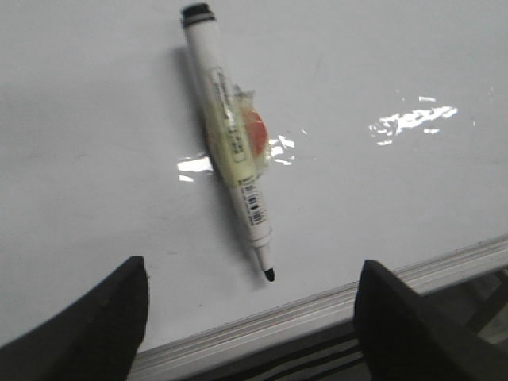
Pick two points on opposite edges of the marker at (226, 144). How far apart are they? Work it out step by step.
Physical size ≈ 2.1 cm
Endpoints: (209, 149), (248, 139)
Size in pixels = sqrt((248 - 209)^2 + (149 - 139)^2) = 40 px
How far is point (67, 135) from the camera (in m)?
0.186
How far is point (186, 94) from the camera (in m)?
0.198
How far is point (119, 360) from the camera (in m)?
0.090
